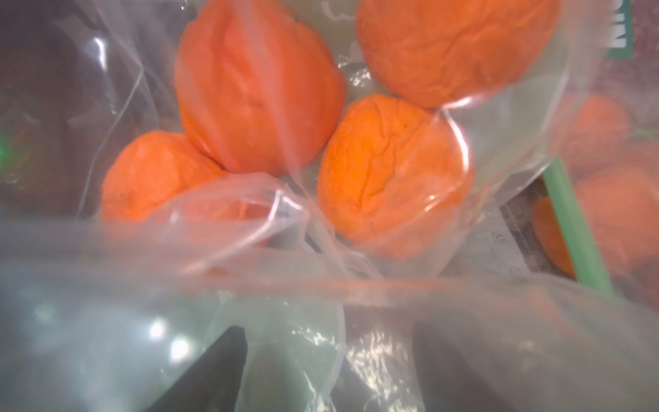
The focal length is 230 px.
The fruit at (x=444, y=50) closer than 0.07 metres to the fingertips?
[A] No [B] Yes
[A]
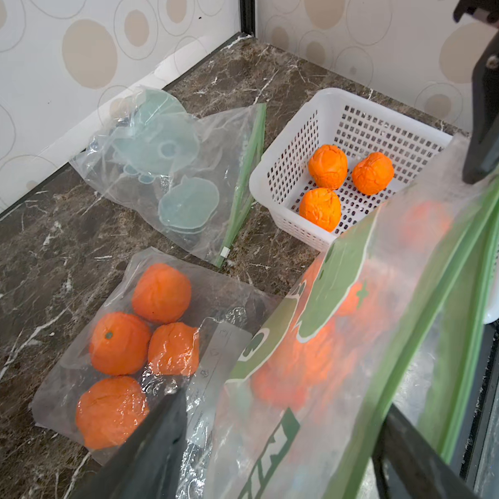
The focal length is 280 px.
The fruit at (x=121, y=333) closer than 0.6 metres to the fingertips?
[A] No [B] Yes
[B]
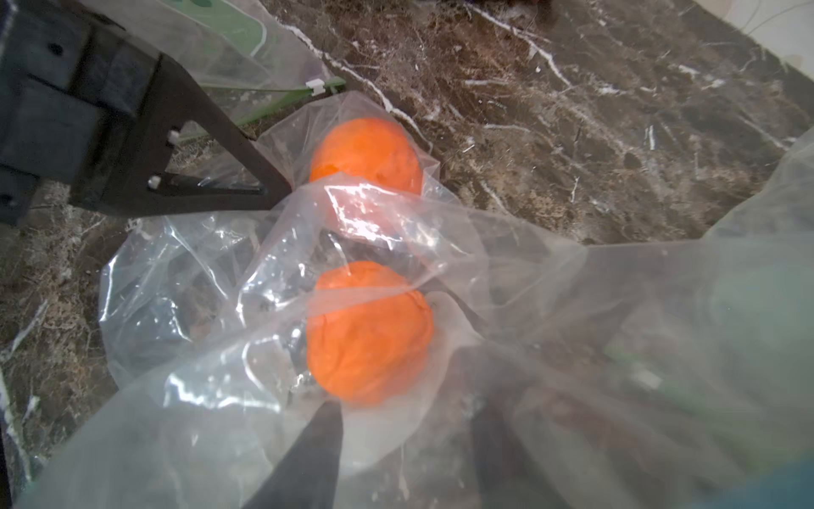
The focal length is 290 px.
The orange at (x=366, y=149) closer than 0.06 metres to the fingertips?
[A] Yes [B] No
[B]
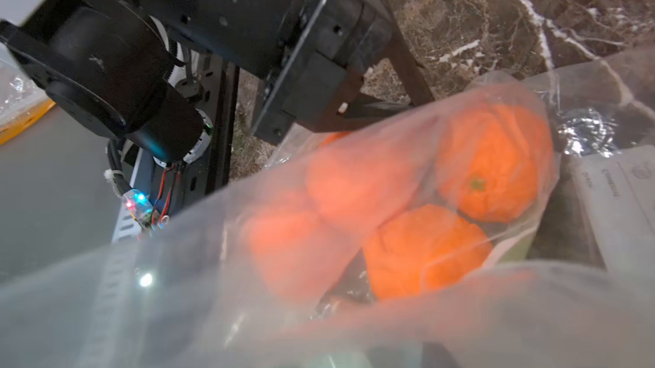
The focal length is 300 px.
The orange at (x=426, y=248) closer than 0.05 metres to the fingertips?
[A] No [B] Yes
[A]
